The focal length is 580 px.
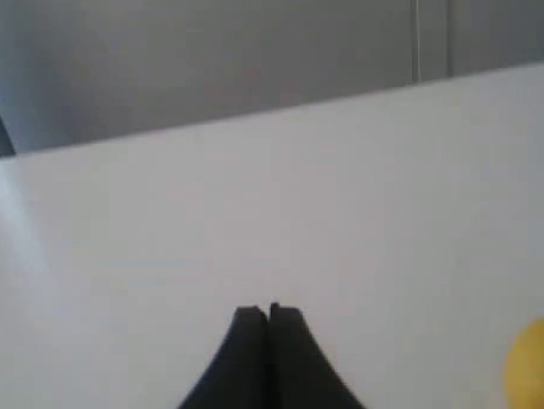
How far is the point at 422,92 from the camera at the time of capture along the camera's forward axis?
2.390 feet

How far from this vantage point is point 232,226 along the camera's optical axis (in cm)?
52.4

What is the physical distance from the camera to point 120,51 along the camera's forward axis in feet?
3.169

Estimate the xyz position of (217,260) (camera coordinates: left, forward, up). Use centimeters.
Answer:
(4.4, 47.8, -4.6)

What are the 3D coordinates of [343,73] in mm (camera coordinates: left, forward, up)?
(-123, 1004, 226)

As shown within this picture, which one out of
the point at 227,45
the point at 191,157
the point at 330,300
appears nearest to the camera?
the point at 330,300

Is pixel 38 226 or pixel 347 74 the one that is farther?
pixel 347 74

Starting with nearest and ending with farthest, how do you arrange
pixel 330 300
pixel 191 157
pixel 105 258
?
pixel 330 300
pixel 105 258
pixel 191 157

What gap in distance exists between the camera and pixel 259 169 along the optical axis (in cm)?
61.8

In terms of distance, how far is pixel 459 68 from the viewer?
3.304 feet

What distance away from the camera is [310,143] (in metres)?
0.656

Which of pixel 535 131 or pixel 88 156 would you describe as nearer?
pixel 535 131

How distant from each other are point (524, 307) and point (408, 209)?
14.3cm

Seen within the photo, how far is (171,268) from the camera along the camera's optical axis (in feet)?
1.573

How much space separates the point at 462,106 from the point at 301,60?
0.383 meters

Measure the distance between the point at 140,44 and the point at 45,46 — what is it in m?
0.155

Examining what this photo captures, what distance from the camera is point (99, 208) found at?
598mm

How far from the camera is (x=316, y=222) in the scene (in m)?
0.506

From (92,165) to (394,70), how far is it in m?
0.556

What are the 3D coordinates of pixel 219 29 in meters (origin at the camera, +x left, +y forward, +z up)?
(0.087, 0.956, 0.288)

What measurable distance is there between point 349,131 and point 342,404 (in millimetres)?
600

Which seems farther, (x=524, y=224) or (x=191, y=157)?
(x=191, y=157)

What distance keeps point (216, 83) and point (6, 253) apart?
545mm
